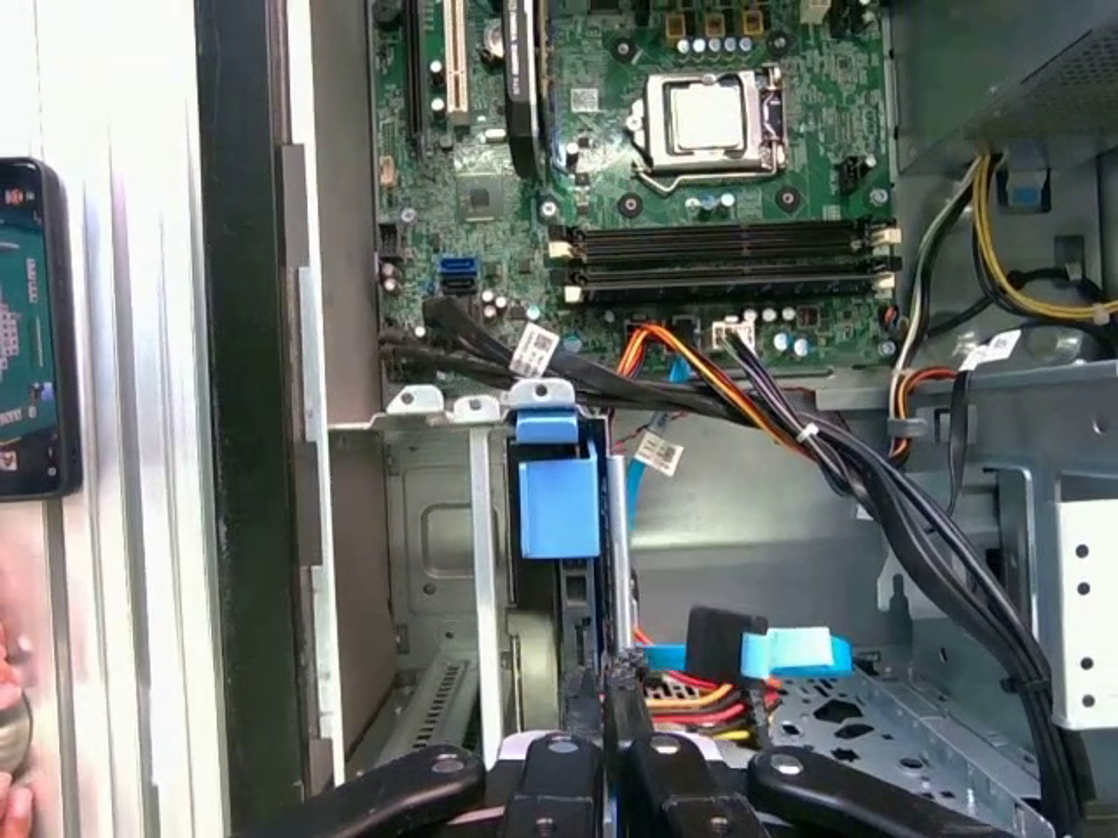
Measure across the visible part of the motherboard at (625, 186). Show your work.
True size ≈ 24.5 cm
Endpoints: (376, 186), (890, 186)
Size in pixels = 890 - 376 = 514 px
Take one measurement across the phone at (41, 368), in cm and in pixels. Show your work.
True size ≈ 16.3 cm
Endpoints: (41, 163), (41, 498)
Size in pixels = 498 - 163 = 335 px
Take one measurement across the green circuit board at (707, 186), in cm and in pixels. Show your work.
True size ≈ 24.4 cm
Endpoints: (378, 186), (890, 186)
Size in pixels = 890 - 378 = 512 px
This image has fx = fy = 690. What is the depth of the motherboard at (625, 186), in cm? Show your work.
Distance = focal length * true size / size in pixels = 690 * 24.5 / 514 = 32.9 cm
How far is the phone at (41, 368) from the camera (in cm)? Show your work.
Distance = focal length * true size / size in pixels = 690 * 16.3 / 335 = 33.6 cm
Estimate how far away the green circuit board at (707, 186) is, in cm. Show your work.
Distance = focal length * true size / size in pixels = 690 * 24.4 / 512 = 32.9 cm
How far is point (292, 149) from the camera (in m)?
0.174
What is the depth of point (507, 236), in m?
0.326
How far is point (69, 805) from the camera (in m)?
0.345
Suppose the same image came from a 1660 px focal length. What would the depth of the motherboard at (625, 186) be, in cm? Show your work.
Distance = focal length * true size / size in pixels = 1660 * 24.5 / 514 = 79.1 cm
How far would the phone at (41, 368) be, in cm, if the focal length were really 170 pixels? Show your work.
Distance = focal length * true size / size in pixels = 170 * 16.3 / 335 = 8.3 cm
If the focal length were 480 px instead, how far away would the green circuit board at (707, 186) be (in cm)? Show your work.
Distance = focal length * true size / size in pixels = 480 * 24.4 / 512 = 22.9 cm
